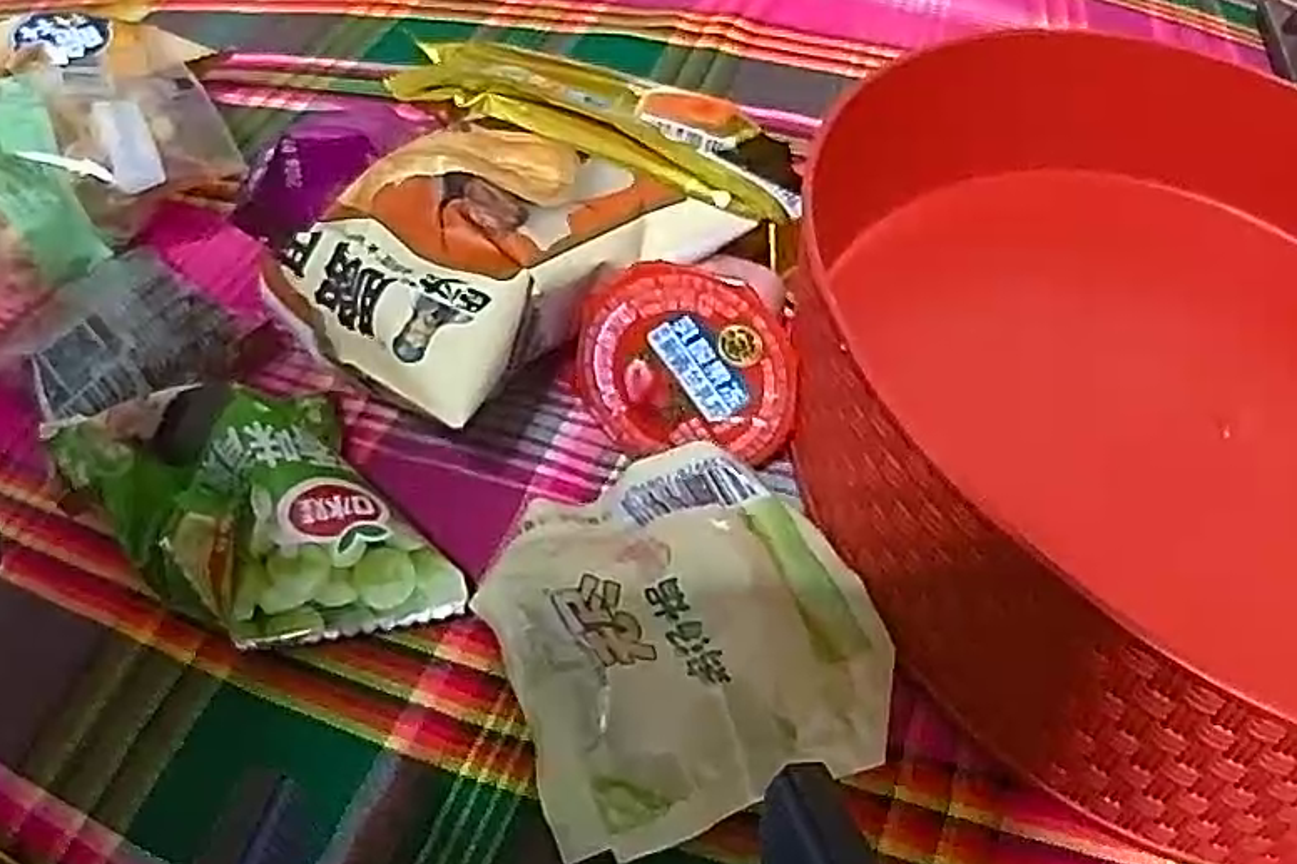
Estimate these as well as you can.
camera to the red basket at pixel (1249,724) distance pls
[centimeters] 11.5 centimeters
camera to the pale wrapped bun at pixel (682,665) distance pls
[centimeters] 16.5 centimeters
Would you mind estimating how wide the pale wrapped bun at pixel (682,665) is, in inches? 2.5 inches
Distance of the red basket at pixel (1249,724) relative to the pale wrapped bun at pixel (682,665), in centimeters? 9.0 centimeters
